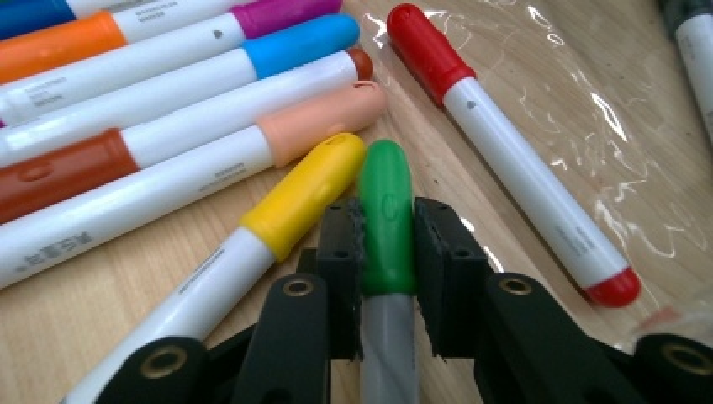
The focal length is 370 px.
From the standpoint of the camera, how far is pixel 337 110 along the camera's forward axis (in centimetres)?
12.4

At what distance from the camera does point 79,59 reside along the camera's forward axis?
0.400 feet

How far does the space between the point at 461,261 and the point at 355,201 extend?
0.102ft

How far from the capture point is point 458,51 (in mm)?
163

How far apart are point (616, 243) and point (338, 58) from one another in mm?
119

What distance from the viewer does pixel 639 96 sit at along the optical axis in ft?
0.54

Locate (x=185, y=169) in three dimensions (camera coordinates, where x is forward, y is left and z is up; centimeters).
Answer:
(10.7, 5.0, 1.0)

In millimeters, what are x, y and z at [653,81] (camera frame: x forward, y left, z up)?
(169, -139, 56)

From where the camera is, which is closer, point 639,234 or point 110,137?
point 110,137

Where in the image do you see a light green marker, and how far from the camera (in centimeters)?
(387,211), 8.8 centimeters

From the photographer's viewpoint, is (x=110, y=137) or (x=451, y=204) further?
(x=451, y=204)

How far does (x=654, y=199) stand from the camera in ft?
0.46

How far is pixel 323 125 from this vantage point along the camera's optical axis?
4.80 inches

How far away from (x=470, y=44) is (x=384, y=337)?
0.466 feet

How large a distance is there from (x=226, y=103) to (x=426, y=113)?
0.246ft

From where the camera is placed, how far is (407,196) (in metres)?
0.09

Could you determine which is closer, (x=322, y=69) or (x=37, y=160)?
(x=37, y=160)

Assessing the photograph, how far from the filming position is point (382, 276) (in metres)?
0.08

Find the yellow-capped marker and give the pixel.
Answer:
(295, 202)
